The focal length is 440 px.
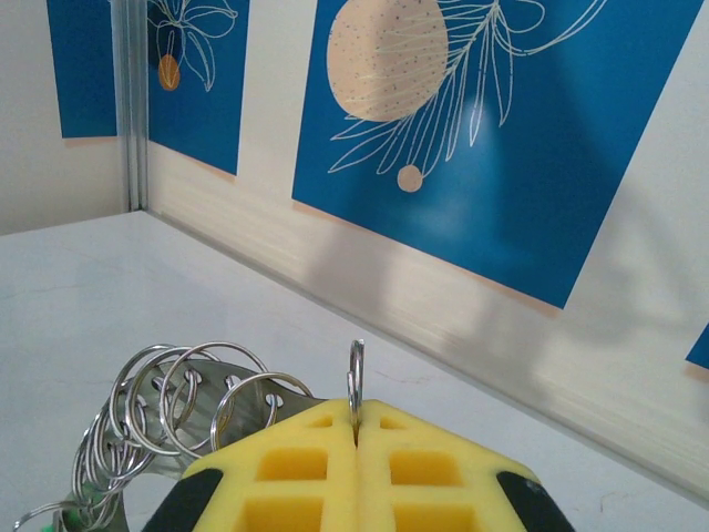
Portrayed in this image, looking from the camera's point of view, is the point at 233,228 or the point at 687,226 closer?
the point at 687,226

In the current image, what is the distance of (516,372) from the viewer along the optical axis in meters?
0.55

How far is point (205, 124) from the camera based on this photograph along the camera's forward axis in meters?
0.75

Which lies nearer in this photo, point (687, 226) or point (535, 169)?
point (687, 226)

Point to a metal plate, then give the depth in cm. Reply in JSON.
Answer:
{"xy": [182, 394], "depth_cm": 9.8}

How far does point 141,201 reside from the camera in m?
0.90

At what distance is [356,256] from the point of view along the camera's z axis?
2.111ft

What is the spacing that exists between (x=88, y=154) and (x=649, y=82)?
864 millimetres

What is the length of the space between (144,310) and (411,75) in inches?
17.71

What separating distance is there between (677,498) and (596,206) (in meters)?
0.31

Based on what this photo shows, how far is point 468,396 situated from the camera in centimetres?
53.0

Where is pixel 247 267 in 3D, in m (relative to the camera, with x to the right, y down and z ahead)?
(-0.174, 0.003, 0.723)

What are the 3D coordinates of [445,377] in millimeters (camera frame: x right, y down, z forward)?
(119, 142, 555)

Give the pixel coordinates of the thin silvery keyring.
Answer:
(357, 377)

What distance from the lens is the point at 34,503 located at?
0.33 meters

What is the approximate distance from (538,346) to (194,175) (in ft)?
2.10

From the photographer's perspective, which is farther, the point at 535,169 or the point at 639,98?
the point at 535,169

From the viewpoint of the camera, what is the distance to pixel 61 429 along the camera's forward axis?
38.7cm

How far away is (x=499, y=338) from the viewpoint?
55.3 centimetres
